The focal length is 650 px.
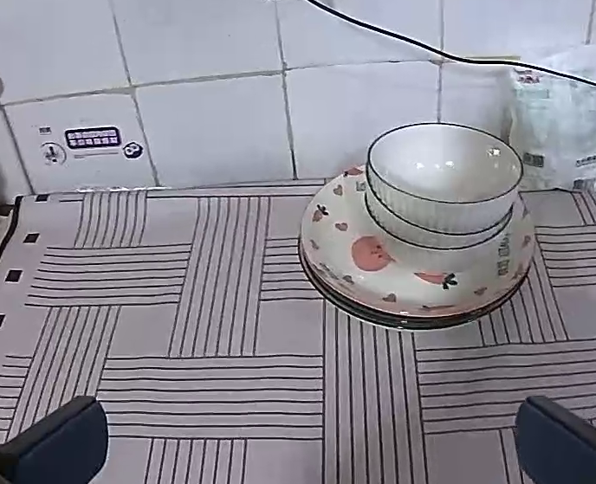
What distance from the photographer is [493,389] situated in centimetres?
46.3

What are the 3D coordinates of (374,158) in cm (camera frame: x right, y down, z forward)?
(5.6, -6.2, 48.4)

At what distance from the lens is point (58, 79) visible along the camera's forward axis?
1.987 ft

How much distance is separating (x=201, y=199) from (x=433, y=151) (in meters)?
0.259

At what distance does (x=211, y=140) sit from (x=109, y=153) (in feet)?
0.362

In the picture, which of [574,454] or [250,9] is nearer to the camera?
[574,454]

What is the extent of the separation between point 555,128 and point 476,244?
183 millimetres

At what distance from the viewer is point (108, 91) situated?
2.019 ft

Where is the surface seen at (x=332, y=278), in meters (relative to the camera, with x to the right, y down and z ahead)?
(0.027, 0.028, 0.520)

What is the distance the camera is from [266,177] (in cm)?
68.1

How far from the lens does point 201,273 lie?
23.19 inches

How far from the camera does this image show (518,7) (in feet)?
1.795

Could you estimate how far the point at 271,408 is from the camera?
18.63 inches

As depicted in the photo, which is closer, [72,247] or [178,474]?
[178,474]

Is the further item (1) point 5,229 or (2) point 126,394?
(1) point 5,229

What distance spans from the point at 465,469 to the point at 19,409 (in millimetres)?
348

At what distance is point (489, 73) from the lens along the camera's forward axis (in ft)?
1.947
